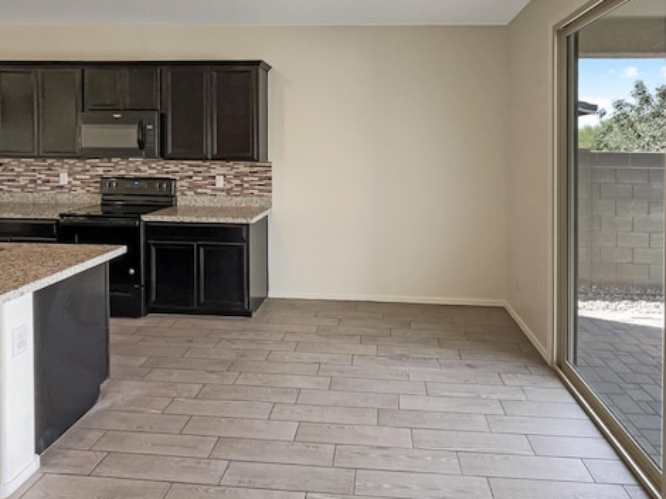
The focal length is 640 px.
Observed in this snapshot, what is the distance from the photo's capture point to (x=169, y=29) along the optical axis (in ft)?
19.4

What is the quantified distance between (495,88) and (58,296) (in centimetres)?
419

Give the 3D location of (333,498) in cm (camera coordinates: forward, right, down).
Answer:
(253, 0, 99)

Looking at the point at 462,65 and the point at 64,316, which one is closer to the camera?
the point at 64,316

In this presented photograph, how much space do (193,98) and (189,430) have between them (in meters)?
3.27

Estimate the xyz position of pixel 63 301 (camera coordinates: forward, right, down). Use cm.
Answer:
(303, -126, 24)

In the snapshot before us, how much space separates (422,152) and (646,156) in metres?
3.03

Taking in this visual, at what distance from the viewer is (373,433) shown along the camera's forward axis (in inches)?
123

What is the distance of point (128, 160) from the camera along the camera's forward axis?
19.7 ft

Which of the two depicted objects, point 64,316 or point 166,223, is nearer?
point 64,316

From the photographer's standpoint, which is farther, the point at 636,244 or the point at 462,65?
the point at 462,65

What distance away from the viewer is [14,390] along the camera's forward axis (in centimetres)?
260

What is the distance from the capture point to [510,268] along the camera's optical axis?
5614 millimetres

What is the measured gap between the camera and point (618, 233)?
324 cm

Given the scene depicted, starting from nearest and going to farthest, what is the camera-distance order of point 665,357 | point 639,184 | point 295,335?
point 665,357, point 639,184, point 295,335

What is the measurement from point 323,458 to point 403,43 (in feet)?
13.4

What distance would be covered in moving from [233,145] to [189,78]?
68 centimetres

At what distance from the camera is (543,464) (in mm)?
2802

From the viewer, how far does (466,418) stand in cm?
330

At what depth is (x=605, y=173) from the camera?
3413mm

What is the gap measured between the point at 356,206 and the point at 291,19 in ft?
5.71

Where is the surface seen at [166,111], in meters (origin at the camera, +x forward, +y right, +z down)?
(5.59, -1.44, -1.20)

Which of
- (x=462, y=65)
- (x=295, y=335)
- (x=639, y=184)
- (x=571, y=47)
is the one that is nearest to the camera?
(x=639, y=184)
